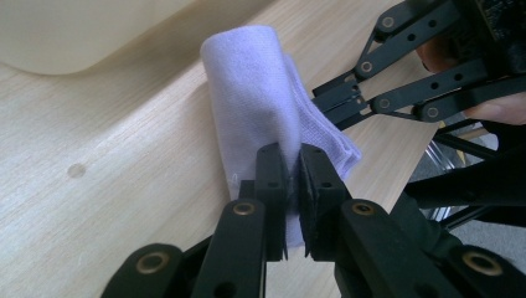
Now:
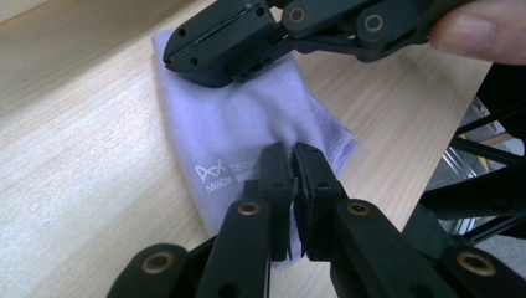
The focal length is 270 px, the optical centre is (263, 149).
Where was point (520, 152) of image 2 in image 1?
[494, 146]
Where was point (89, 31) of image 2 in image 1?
[159, 60]
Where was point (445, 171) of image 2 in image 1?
[427, 163]
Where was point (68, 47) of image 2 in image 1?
[145, 74]
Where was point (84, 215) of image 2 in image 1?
[163, 202]
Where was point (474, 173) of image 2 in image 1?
[452, 165]
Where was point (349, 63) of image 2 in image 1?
hidden
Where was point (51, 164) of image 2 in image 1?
[138, 164]
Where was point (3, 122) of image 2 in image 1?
[105, 133]
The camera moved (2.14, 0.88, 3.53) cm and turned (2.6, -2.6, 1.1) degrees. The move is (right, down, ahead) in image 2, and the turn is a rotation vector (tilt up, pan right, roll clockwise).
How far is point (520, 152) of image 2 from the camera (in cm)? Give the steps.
Match in image 1: (494, 146)
Lens distortion: small
Without the rotation = (494, 146) rotated by (-2.6, 2.6, -1.1) degrees = (516, 154)
Disparity in x = 516 − 520 = -4 px, too small to triangulate
Depth by eye ≈ 108.4 cm
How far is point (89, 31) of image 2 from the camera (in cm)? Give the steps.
Match in image 1: (159, 60)
Lens distortion: small
Without the rotation = (159, 60) rotated by (-2.6, 2.6, -1.1) degrees = (173, 77)
Disparity in x = 173 − 89 = 84 px
Pixels from centre = 173 − 263 = -90 px
Depth = (focal length × move right − pixels from centre × move ahead) ÷ disparity = (270 × 2.14 − (-90) × 3.53) ÷ 84 = (577.8 − (-317.7)) ÷ 84 = 895.5 ÷ 84 = 10.7 cm
